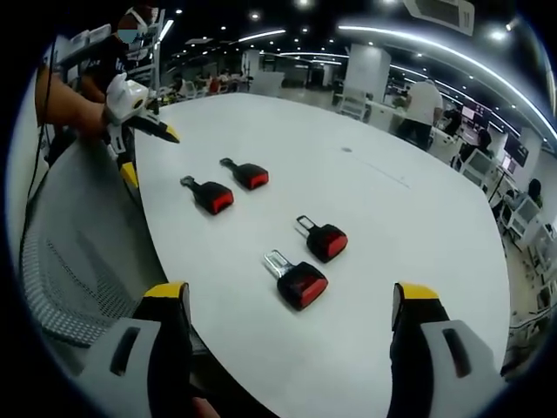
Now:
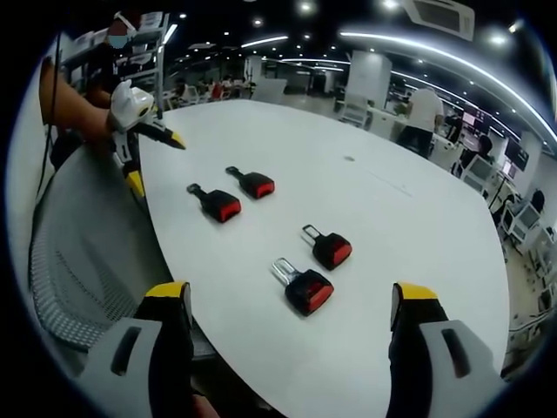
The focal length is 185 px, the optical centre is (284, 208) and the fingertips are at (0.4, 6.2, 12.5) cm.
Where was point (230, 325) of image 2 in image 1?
[220, 320]
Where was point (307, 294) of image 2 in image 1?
[300, 288]
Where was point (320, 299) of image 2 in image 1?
[314, 293]
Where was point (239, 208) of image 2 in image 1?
[232, 199]
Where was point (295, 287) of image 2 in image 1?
[287, 281]
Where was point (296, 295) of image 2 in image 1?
[288, 289]
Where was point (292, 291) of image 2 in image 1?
[285, 284]
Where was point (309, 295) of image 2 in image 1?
[301, 289]
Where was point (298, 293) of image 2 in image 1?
[291, 286]
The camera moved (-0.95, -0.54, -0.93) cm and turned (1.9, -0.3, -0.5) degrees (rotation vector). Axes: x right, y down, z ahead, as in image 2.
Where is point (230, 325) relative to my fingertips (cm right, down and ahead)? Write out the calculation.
In image 1: (220, 320)
Lens distortion: too large to triangulate
Depth ≈ 18.7 cm
Right of the camera ≈ -6.7 cm
Down from the camera ≈ 14.4 cm
Offset = (right, down, depth) - fingertips = (-6.7, 14.4, 18.7) - (0.4, 6.2, 12.5) = (-7.1, 8.2, 6.2) cm
Between the fingers? no
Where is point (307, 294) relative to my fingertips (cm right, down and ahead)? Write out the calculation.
In image 1: (300, 288)
Lens distortion: small
Without the rotation = (300, 288) rotated by (-1.9, 0.3, 0.5) degrees = (300, 296)
Parallax in x = 300 - 307 = -7 px, too small to triangulate
Depth ≈ 20.6 cm
Right of the camera ≈ 2.8 cm
Down from the camera ≈ 10.5 cm
Offset = (right, down, depth) - fingertips = (2.8, 10.5, 20.6) - (0.4, 6.2, 12.5) = (2.4, 4.3, 8.1) cm
Between the fingers? no
